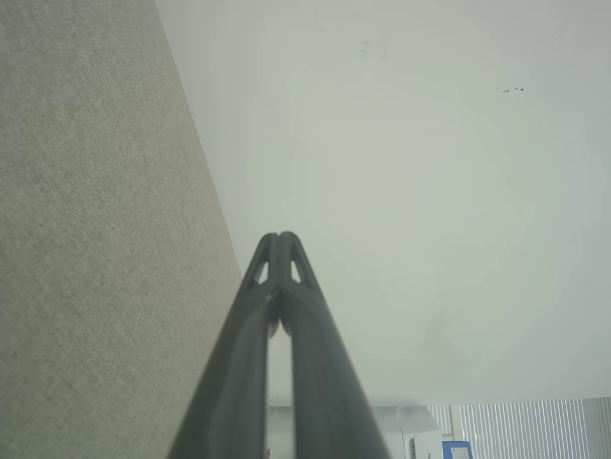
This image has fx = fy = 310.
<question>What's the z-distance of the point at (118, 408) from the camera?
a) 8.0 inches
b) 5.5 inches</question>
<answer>a)</answer>
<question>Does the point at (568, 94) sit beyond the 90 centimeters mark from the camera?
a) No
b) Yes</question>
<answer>a)</answer>
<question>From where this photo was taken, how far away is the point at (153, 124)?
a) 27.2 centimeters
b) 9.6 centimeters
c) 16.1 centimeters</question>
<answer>a)</answer>
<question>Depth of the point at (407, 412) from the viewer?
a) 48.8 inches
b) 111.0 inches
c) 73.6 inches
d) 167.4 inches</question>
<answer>a)</answer>
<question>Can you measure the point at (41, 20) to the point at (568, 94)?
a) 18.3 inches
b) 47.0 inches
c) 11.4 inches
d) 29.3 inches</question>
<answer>d)</answer>
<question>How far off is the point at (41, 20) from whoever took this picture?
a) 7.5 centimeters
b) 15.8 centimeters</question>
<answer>b)</answer>
